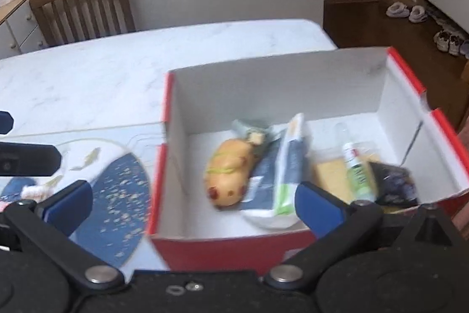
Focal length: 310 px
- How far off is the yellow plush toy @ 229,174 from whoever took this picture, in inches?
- 12.7 inches or so.
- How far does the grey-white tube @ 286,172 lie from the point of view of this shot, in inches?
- 11.3 inches.
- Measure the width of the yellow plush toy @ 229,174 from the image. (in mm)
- Best guess: 48 millimeters.
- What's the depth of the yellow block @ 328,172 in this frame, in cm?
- The depth is 31.8 centimeters.
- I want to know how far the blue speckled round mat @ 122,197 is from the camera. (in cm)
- Its depth is about 37.3 centimeters.
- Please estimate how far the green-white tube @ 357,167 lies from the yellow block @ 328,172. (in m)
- About 0.037 meters.
